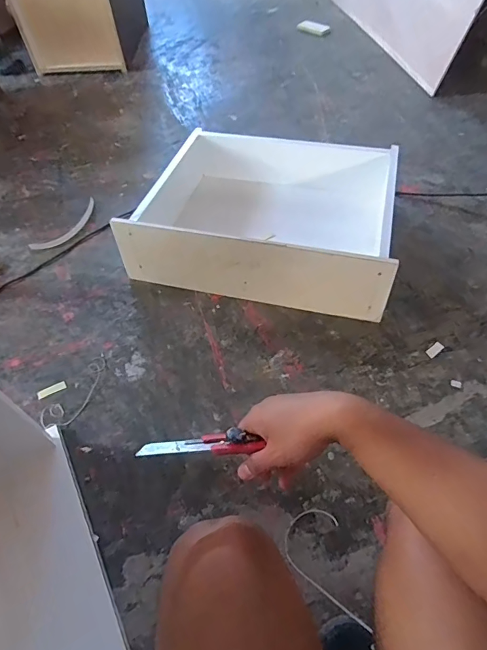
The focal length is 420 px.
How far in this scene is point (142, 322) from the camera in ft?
3.481

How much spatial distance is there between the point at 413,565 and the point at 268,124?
1.577 meters

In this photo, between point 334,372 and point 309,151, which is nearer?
point 334,372

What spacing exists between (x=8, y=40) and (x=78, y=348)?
1.994 metres

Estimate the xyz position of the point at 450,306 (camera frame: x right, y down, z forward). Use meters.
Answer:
(0.522, -0.047, 1.057)

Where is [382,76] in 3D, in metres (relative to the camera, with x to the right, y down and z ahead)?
(0.610, -1.090, 1.842)

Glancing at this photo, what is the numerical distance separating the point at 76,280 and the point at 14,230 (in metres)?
0.312

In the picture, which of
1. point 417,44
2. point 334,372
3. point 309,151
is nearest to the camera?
point 334,372

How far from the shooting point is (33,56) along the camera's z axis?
73.30 inches

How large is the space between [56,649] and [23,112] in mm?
1846

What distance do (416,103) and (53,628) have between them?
6.463 feet

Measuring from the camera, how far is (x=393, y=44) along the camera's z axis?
1.857 meters

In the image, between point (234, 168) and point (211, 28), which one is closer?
point (234, 168)

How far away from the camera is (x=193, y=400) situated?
0.933 meters

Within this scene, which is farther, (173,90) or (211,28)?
(211,28)

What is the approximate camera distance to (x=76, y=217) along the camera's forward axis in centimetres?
132.5

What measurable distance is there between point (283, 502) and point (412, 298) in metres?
0.603

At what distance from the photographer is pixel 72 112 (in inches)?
67.01

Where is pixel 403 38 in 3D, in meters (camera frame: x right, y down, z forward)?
(0.687, -1.229, 1.802)

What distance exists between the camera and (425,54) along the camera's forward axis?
1.722 m

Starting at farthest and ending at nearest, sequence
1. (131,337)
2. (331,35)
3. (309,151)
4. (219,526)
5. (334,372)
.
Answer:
(331,35) → (309,151) → (131,337) → (334,372) → (219,526)

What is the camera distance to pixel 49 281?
1170 mm

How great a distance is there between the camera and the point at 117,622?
702mm
